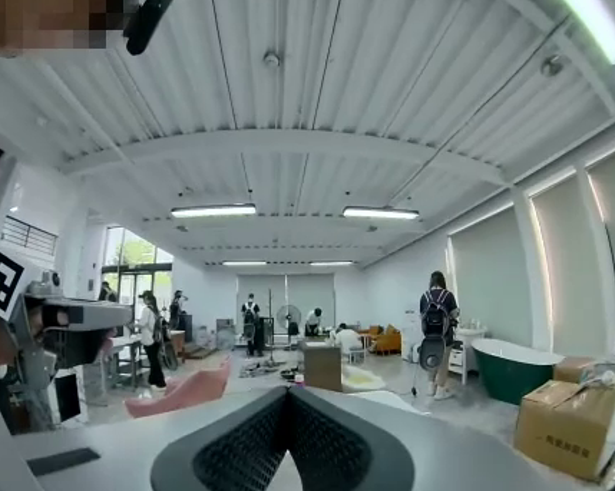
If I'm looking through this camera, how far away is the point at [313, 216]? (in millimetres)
Roughly 3886 millimetres.
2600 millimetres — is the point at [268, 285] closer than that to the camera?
No.
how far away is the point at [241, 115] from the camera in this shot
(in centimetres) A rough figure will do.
Roughly 180 centimetres.
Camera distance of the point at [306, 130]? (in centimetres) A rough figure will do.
Roughly 203 centimetres.
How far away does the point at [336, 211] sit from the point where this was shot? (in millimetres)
Roughly 3759 millimetres.
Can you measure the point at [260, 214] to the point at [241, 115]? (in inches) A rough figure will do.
Roughly 80 inches.
